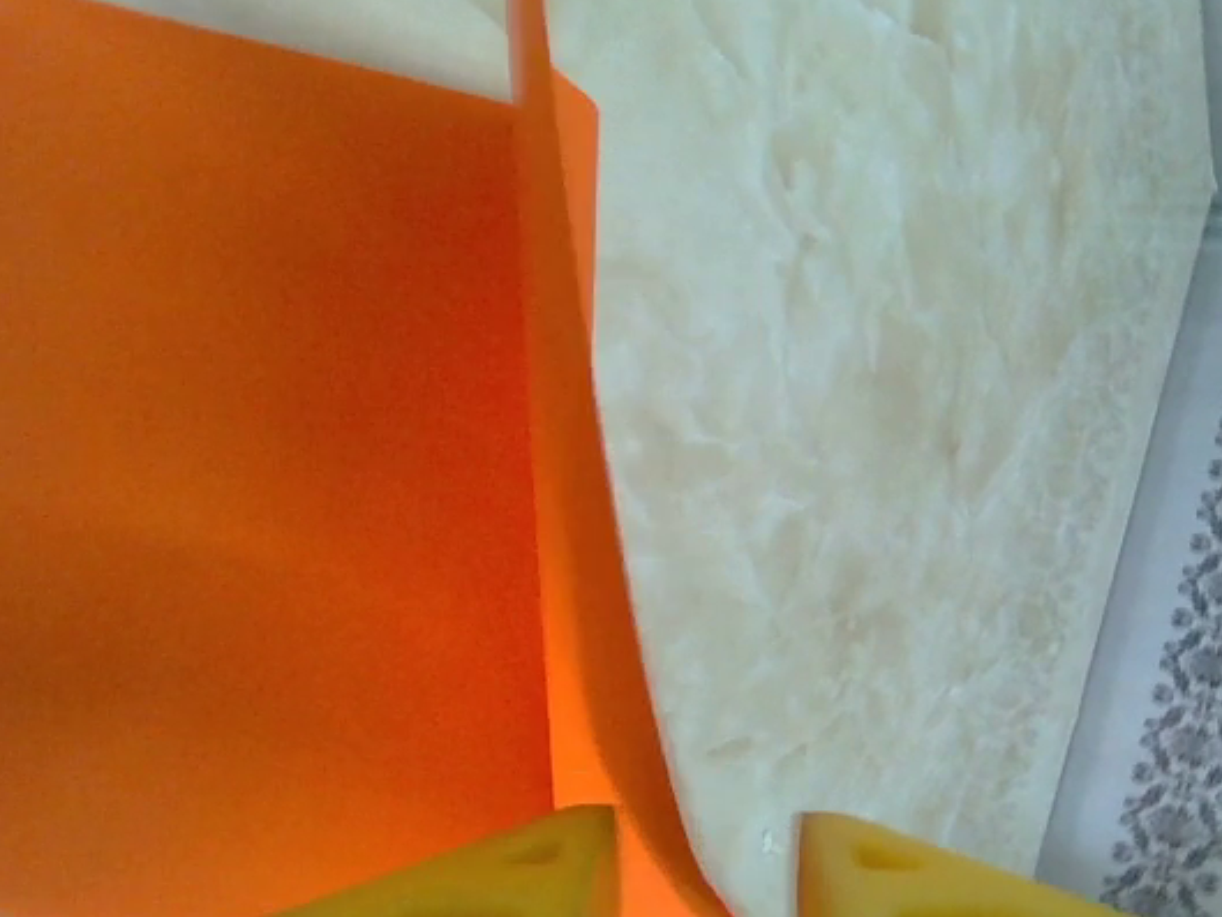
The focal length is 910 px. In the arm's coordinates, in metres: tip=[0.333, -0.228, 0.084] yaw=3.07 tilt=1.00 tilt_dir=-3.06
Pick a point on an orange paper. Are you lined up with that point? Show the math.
Orange paper: pixel (303, 647)
Where the gripper would land, going straight down: (340, 690)
Error right in the image ≈ -0.004 m
Error up in the image ≈ 0.008 m
Image right, in the arm's axes = (cos(yaw), sin(yaw)) = (cos(3.07), sin(3.07)) = (-0.997, 0.072)
Image up, in the arm's axes = (-sin(yaw), cos(yaw)) = (-0.072, -0.997)
Move = error right × image right + error up × image up = -0.004 × (-0.997, 0.072) + 0.008 × (-0.072, -0.997) = (0.003, -0.008) m
Target = tip + move = (0.333, -0.228) + (0.003, -0.008) = (0.336, -0.236) m
Distance to move = √(0.003² + (-0.008)²) = 0.009 m
Lined up (within 0.02 m)? 0.009 < 0.02, so yes
